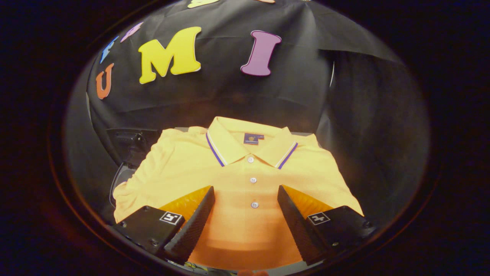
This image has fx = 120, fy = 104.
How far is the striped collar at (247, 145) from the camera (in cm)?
19.2
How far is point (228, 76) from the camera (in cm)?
47.1
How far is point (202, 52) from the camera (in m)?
0.371
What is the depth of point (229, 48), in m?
0.373
